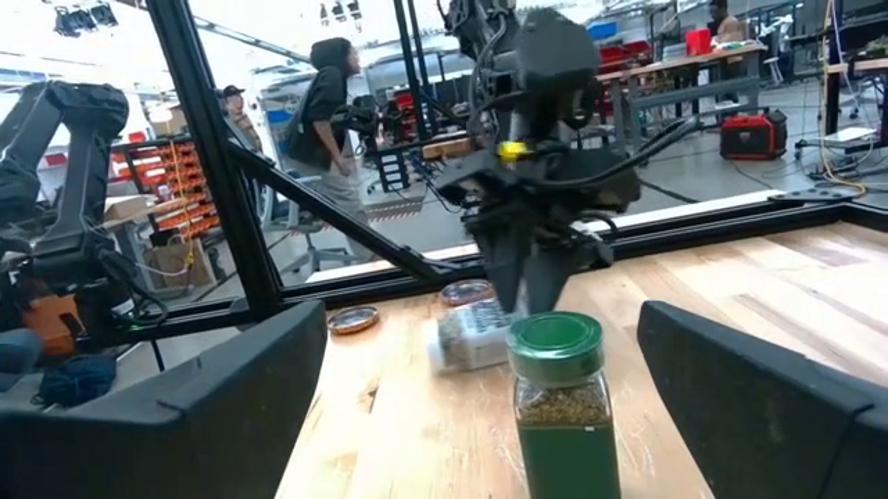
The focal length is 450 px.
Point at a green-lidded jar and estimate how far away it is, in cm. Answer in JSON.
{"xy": [557, 348], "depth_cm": 19.6}
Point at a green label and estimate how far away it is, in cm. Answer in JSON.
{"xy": [569, 452], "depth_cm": 19.9}
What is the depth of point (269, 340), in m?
0.08
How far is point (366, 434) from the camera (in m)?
0.34
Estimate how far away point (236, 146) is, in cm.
54.0
